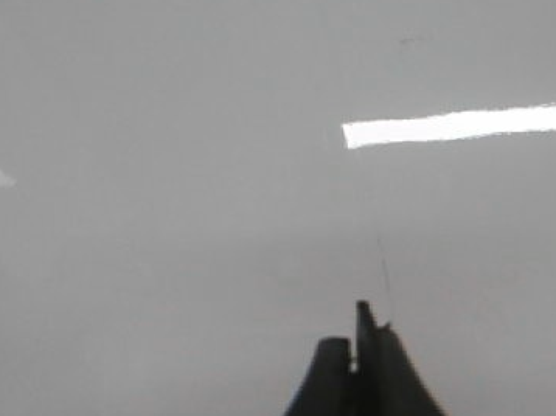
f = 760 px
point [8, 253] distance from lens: 13.4in
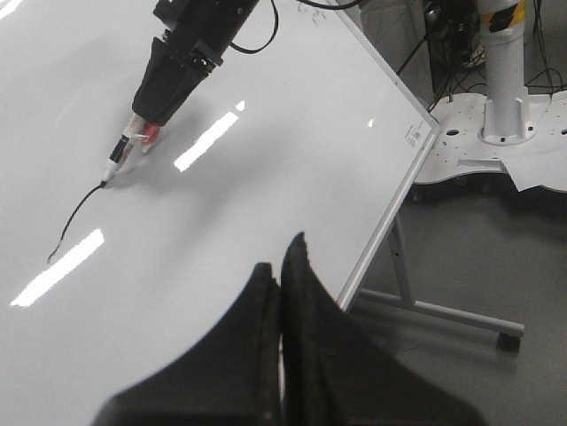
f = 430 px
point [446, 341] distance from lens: 51.4in
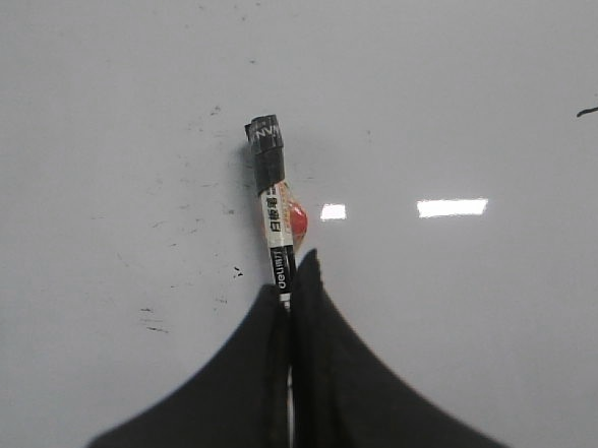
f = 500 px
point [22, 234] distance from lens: 12.5in
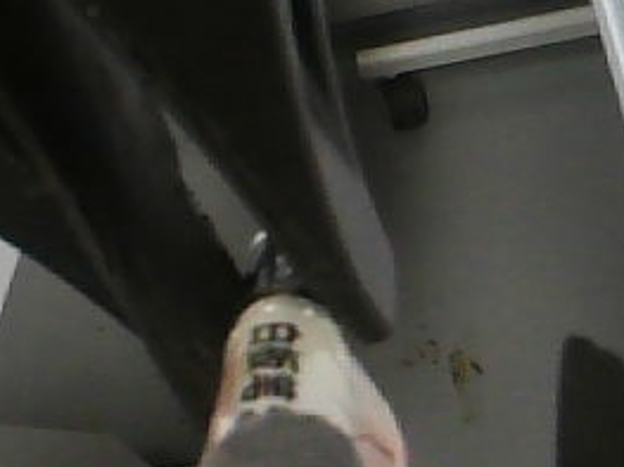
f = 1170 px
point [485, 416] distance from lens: 43.8in
